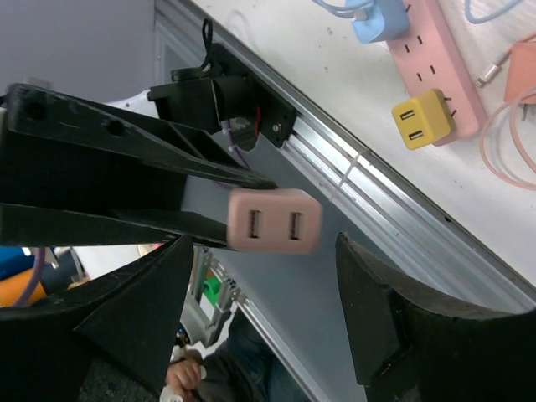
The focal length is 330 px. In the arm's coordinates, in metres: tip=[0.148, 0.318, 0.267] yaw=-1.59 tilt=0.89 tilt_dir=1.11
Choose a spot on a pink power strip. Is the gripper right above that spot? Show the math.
Pink power strip: at (427, 56)
Spot straight below the gripper: (263, 240)
Error right in the image ≈ -0.050 m (measured in the arm's xy plane; from this camera angle, the point appears right of the landing spot)
Error up in the image ≈ 0.052 m
Image right, in the arm's axes = (cos(yaw), sin(yaw)) = (cos(-1.59), sin(-1.59)) = (-0.019, -1.000)
Image up, in the arm's axes = (-sin(yaw), cos(yaw)) = (1.000, -0.019)
Move = error right × image right + error up × image up = -0.050 × (-0.019, -1.000) + 0.052 × (1.000, -0.019) = (0.053, 0.049) m
Goal = tip + move = (0.148, 0.318) + (0.053, 0.049) = (0.201, 0.367) m
Distance to move = √(0.053² + 0.049²) = 0.072 m
Lined up (within 0.02 m)? 0.072 ≥ 0.02, so no
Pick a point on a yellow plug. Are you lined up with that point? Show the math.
Yellow plug: at (423, 117)
Spot straight below the gripper: (263, 240)
Error right in the image ≈ -0.022 m (measured in the arm's xy plane; from this camera angle, the point appears right of the landing spot)
Error up in the image ≈ 0.014 m
Image right, in the arm's axes = (cos(yaw), sin(yaw)) = (cos(-1.59), sin(-1.59)) = (-0.019, -1.000)
Image up, in the arm's axes = (-sin(yaw), cos(yaw)) = (1.000, -0.019)
Move = error right × image right + error up × image up = -0.022 × (-0.019, -1.000) + 0.014 × (1.000, -0.019) = (0.014, 0.022) m
Goal = tip + move = (0.148, 0.318) + (0.014, 0.022) = (0.162, 0.340) m
Distance to move = √(0.014² + 0.022²) = 0.026 m
Lined up (within 0.02 m)? 0.026 ≥ 0.02, so no
